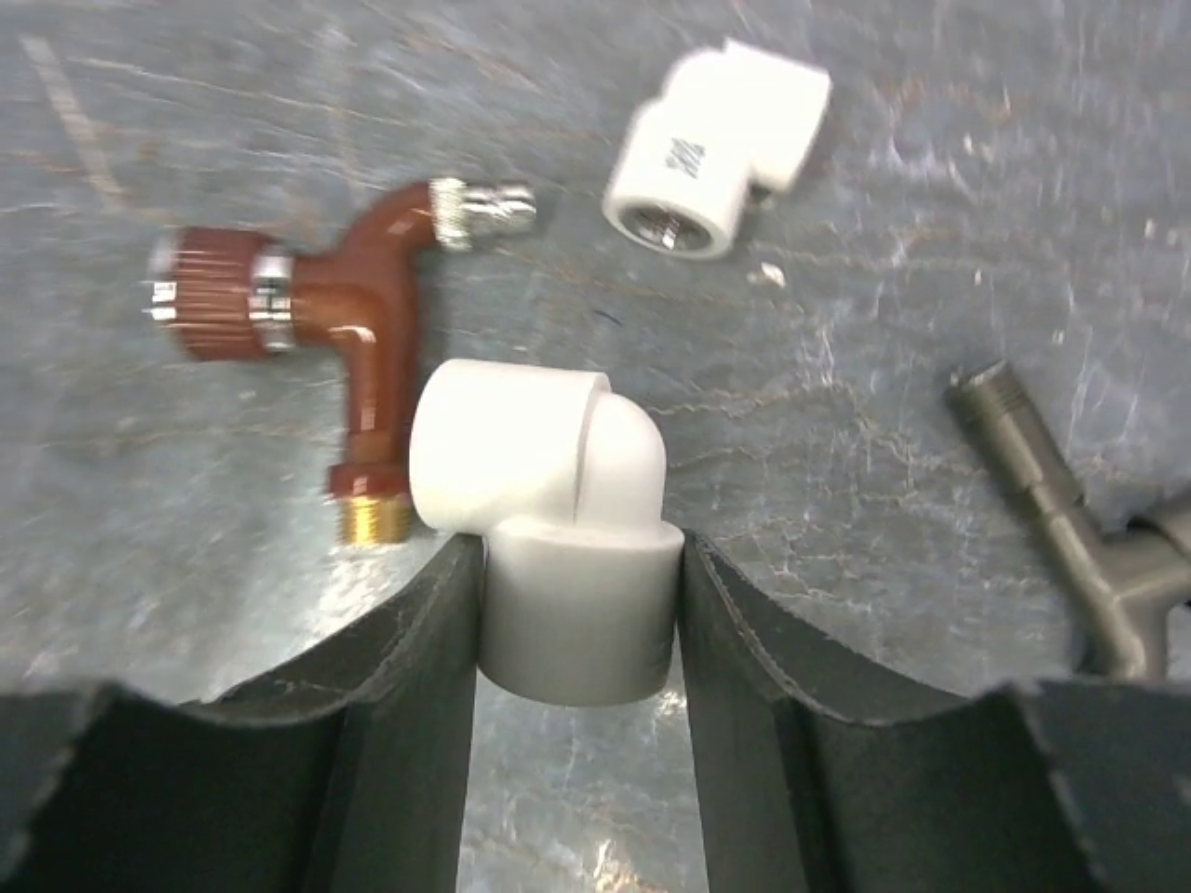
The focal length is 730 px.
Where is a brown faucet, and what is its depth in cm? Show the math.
Pixel: (237, 296)
Edge pixels: (158, 249), (415, 356)
Size in pixels = sqrt((415 - 158)**2 + (356 - 249)**2) = 278 px
Actual size ~ 7.2 cm
Distance from the camera = focal length * actual size / size in pixels = 730 * 7.2 / 278 = 18.9 cm
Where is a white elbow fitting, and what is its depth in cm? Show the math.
Pixel: (535, 460)
Edge pixels: (527, 696), (559, 372)
Size in pixels = sqrt((559 - 527)**2 + (696 - 372)**2) = 326 px
Actual size ~ 5.9 cm
Distance from the camera = focal length * actual size / size in pixels = 730 * 5.9 / 326 = 13.2 cm
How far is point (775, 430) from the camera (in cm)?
22.0
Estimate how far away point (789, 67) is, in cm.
19.7
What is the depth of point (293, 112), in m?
0.23
